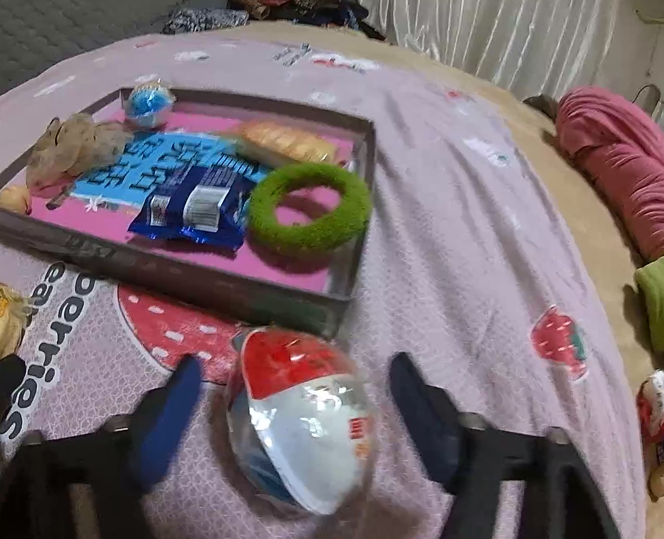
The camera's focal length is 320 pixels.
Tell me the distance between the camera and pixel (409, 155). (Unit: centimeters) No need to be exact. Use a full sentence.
The distance from the camera to pixel (409, 155) comes out to 31cm.
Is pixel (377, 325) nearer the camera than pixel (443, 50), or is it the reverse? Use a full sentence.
Of pixel (443, 50) and pixel (377, 325), the one nearer the lens is pixel (377, 325).
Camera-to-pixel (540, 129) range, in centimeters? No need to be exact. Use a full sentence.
Pixel (540, 129) has a depth from the camera of 76cm.
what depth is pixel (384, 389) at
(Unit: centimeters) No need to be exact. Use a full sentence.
Looking through the camera, pixel (384, 389) is about 14cm away.
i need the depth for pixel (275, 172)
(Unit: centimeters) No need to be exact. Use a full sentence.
Looking through the camera, pixel (275, 172) is about 21cm away.
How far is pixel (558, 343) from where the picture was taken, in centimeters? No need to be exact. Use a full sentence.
Relative to the camera, pixel (558, 343) sits at a depth of 18cm.
